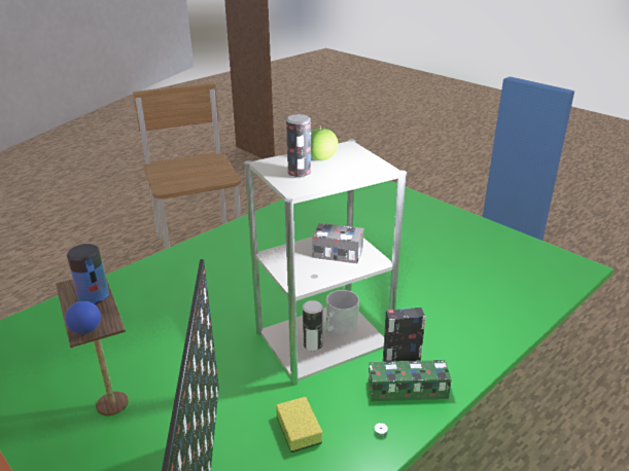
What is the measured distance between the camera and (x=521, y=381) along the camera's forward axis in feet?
8.025

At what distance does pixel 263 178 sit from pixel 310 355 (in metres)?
0.515

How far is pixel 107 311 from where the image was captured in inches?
51.01

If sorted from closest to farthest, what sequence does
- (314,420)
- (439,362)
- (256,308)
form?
(314,420) → (439,362) → (256,308)

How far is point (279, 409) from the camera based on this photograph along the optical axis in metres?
1.398

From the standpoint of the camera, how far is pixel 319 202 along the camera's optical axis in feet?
7.807

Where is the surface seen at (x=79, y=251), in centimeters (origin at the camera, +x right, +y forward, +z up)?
(-49.6, 127.4, -3.4)

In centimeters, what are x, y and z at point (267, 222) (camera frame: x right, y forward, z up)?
(-17.6, 224.0, 4.8)

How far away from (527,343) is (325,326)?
21.88 inches

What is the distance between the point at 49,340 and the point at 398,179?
1.060m

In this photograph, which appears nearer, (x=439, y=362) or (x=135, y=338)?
(x=439, y=362)

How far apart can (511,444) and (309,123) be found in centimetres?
151.0

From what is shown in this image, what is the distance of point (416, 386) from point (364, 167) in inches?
21.26

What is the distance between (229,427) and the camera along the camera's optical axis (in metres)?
1.405

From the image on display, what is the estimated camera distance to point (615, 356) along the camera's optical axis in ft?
8.423

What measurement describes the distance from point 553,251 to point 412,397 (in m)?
0.891

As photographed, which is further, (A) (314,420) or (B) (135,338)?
(B) (135,338)

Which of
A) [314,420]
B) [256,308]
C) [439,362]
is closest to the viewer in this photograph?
[314,420]

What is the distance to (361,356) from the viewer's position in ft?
5.262

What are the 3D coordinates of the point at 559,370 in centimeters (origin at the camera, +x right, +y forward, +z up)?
(101.7, 249.5, -56.2)

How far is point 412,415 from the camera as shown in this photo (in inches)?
56.28

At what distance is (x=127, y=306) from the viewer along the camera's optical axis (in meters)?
1.803

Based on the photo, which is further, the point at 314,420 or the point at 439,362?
the point at 439,362
